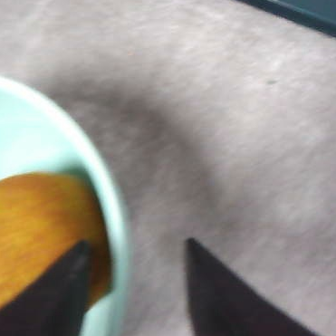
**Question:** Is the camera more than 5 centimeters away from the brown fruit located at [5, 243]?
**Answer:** Yes

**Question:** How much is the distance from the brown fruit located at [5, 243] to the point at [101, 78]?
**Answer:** About 8 centimeters.

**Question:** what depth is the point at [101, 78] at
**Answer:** Around 17 centimeters.

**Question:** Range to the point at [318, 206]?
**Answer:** About 15 centimeters.

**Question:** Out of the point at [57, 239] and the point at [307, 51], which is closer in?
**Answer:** I'd say the point at [57, 239].

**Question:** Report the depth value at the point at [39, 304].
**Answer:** Depth: 8 centimeters.

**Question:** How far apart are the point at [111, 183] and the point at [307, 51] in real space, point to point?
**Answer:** That's roughly 10 centimeters.

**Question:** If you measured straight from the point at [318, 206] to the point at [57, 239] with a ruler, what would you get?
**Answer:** Around 9 centimeters.

